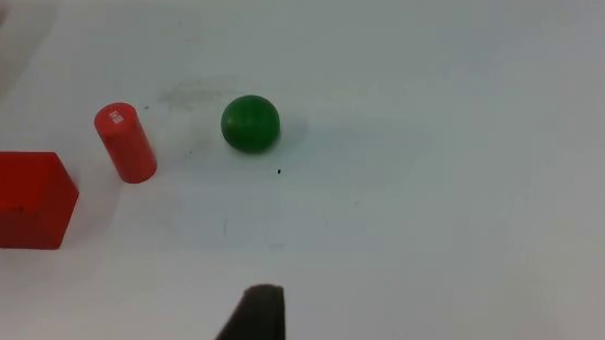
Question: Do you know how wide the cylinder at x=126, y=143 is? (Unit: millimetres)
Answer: 28 mm

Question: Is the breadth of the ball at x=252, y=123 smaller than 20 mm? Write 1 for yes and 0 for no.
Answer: 0

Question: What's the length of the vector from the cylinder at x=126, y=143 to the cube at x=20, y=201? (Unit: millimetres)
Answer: 76 mm

